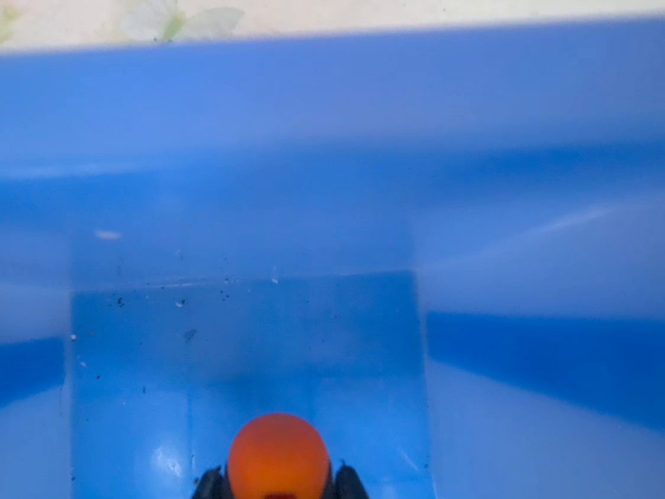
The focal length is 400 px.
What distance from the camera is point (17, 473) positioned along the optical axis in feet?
0.327

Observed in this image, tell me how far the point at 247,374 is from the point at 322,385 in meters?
0.027

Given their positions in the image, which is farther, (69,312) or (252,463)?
(69,312)

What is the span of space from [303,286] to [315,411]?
0.042 meters

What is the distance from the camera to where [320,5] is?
0.541 feet

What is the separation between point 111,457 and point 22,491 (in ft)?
0.098

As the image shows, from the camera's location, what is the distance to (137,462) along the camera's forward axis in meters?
0.130

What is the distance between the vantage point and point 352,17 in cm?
16.6

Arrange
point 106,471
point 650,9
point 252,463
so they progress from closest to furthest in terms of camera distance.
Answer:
point 252,463, point 106,471, point 650,9

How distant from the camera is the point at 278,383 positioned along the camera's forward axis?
13.9 cm

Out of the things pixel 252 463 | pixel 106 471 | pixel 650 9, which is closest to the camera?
pixel 252 463

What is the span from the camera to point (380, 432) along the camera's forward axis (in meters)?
0.140

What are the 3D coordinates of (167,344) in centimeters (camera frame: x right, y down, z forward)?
(-6.0, 3.2, 13.6)

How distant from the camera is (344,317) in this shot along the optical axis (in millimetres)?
144

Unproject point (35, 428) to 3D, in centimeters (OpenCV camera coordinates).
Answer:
(-9.2, 5.2, 11.0)

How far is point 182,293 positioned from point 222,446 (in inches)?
2.06

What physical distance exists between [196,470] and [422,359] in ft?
0.287

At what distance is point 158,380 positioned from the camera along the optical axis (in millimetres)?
134

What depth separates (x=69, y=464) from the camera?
12.6cm

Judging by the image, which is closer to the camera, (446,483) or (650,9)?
(446,483)

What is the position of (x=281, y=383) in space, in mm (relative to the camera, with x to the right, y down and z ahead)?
(-19, 45, 139)
